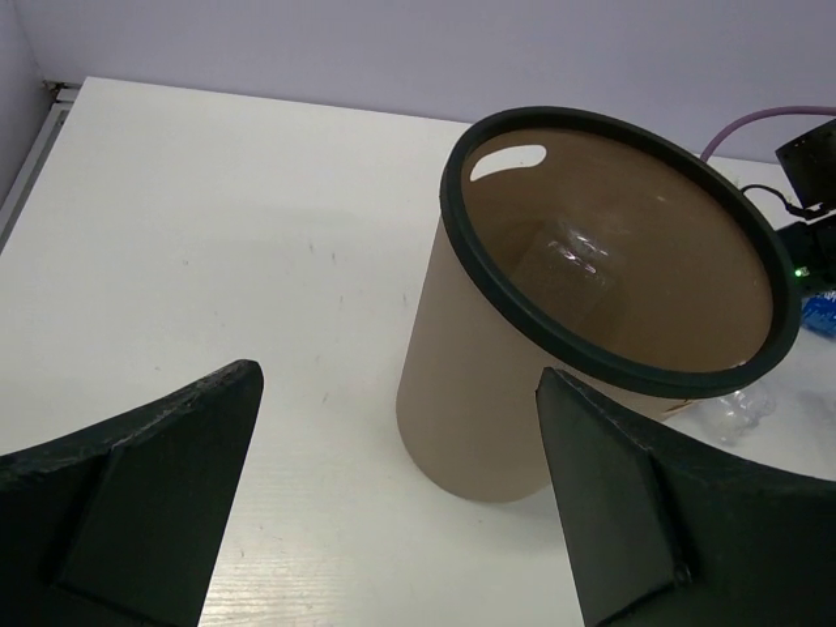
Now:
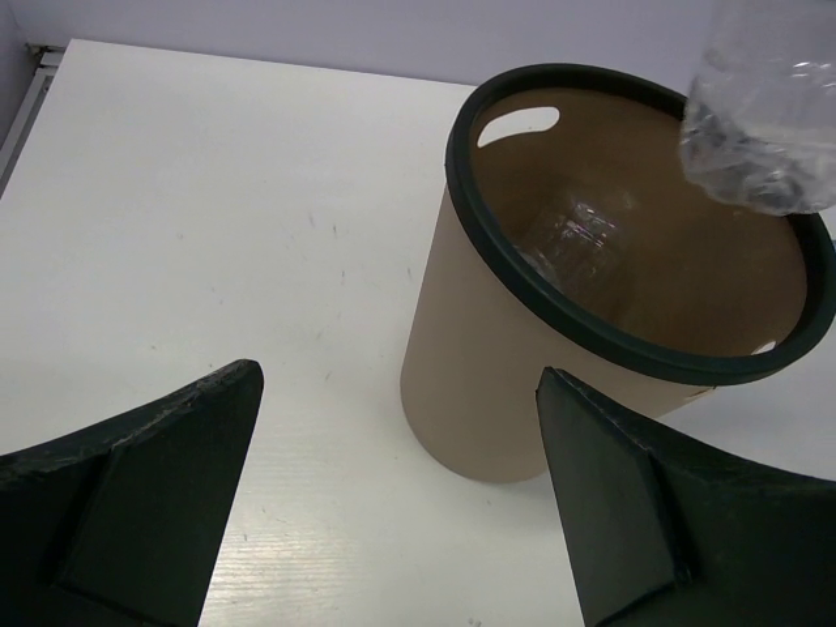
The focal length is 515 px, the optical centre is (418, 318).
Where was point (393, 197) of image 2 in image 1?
[391, 227]
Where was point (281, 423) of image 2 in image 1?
[279, 443]
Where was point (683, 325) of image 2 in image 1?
[665, 349]
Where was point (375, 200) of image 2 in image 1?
[373, 230]
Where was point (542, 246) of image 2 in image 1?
[532, 273]
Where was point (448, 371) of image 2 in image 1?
[442, 390]
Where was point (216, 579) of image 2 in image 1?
[212, 594]
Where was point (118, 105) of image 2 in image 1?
[129, 137]
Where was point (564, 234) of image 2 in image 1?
[556, 261]
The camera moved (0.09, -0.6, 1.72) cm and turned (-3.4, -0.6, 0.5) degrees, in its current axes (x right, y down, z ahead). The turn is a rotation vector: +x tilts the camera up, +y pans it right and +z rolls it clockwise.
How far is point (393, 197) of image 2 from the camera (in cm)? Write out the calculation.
Match in image 1: (391, 227)
Lens distortion: small
Corrected for the turn = (391, 227) rotated by (3.4, 0.6, -0.5) degrees = (395, 195)
Parallax in x = 395 - 393 = 2 px, too small to triangulate
Depth by eye ≈ 54.5 cm
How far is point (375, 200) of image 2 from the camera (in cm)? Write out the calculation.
Match in image 1: (373, 230)
Lens distortion: small
Corrected for the turn = (373, 230) rotated by (3.4, 0.6, -0.5) degrees = (377, 199)
Parallax in x = 377 - 375 = 2 px, too small to triangulate
Depth by eye ≈ 53.9 cm
